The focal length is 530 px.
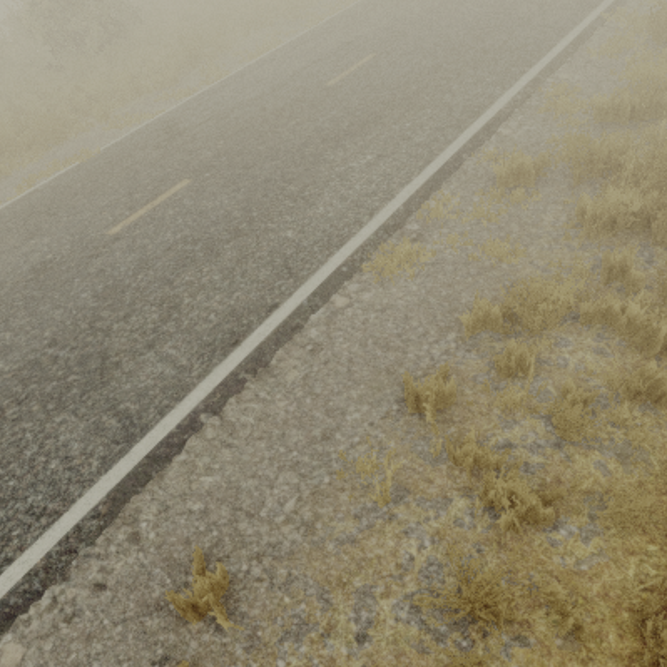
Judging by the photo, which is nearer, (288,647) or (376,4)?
(288,647)

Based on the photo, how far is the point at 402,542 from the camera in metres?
3.93

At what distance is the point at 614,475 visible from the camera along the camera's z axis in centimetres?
423

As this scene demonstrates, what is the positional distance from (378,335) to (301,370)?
36.4 inches

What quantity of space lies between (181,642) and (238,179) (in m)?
7.07

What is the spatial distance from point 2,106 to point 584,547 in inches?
696

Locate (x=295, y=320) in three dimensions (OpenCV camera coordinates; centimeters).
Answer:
(-46, -11, 611)

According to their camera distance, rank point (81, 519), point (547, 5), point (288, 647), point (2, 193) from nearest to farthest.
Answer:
point (288, 647) < point (81, 519) < point (2, 193) < point (547, 5)

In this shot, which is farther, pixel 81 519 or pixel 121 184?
pixel 121 184

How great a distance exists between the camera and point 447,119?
9.47 metres

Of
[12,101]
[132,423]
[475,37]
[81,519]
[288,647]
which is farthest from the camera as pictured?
[12,101]

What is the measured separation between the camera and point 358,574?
3773mm

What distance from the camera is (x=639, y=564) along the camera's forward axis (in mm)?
3700

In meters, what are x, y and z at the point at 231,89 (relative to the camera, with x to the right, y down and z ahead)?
(-2.38, -5.40, 12.86)

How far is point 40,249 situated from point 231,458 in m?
5.44

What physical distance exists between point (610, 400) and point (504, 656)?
2.42 meters

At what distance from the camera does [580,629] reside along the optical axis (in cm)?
335

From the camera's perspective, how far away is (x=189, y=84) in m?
14.7

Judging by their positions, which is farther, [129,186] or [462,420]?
[129,186]

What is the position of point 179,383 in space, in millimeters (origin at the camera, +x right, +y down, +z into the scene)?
(-1614, 543, 5434)

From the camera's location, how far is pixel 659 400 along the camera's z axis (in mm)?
4657

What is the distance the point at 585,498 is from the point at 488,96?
310 inches

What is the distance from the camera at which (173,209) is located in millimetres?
8406
